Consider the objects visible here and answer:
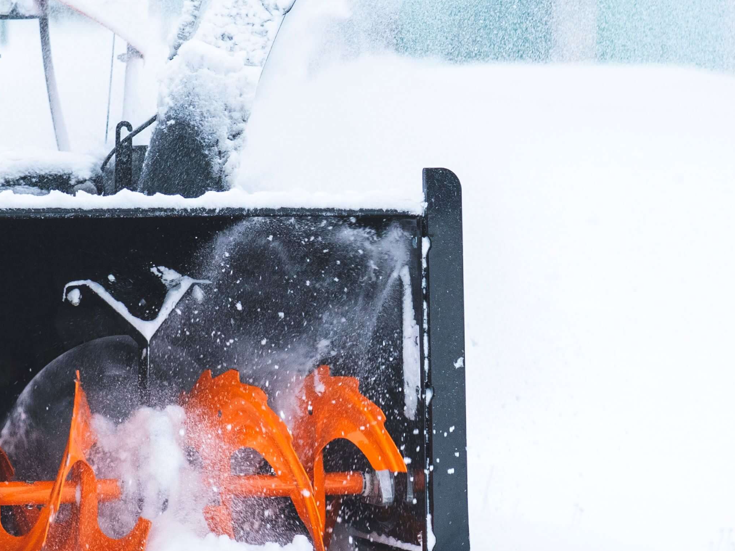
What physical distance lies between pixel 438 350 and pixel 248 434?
0.43 m

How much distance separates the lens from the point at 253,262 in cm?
306

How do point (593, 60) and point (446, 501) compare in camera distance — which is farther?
point (593, 60)

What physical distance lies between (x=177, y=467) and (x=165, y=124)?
31.0 inches

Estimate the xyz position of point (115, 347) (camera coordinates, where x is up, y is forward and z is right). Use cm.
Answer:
(-16, 298, -54)

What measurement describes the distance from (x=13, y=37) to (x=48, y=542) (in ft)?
35.7

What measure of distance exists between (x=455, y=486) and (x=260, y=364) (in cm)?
53

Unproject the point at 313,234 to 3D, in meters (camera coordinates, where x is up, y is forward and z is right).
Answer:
(0.09, 3.03, -0.12)

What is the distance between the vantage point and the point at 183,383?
3.01 m

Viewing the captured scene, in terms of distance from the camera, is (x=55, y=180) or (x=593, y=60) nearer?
(x=55, y=180)

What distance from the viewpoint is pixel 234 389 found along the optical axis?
9.39ft

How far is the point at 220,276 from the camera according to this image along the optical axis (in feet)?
10.0

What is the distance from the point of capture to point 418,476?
2894mm

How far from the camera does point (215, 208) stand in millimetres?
2678

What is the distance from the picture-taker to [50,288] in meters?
3.03

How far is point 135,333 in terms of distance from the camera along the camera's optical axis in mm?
3000

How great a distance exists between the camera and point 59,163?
3.17 metres

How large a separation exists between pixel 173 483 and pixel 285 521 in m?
0.41

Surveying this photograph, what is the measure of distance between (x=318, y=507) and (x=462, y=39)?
1128 cm

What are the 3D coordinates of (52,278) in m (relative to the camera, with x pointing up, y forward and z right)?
(-0.01, 3.02, -0.69)
